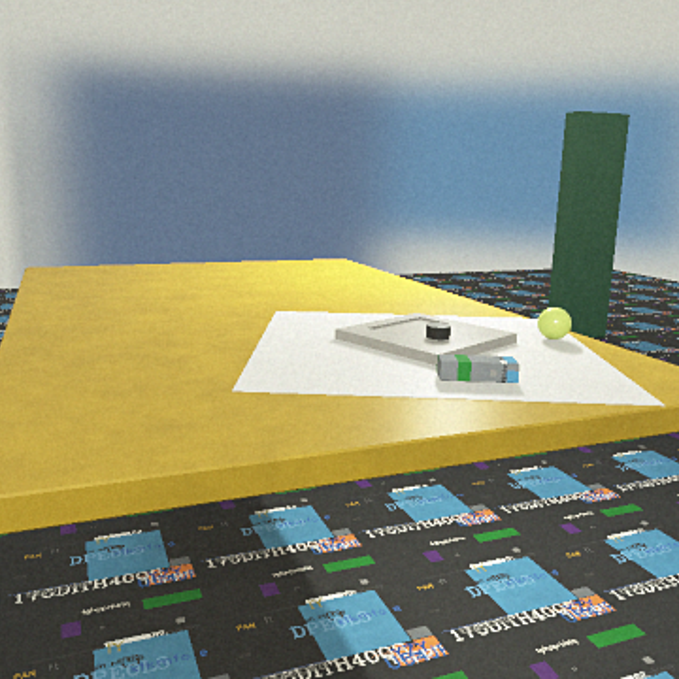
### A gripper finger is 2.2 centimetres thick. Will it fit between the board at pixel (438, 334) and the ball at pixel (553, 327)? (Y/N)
Y

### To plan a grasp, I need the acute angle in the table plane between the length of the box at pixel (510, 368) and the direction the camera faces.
About 90°

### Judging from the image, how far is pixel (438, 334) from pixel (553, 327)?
About 16.5 centimetres

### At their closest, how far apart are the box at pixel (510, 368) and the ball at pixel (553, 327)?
About 17.7 centimetres

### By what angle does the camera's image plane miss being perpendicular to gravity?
About 76°

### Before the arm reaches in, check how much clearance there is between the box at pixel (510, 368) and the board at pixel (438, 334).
About 2.8 centimetres

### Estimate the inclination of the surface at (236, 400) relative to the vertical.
About 89°

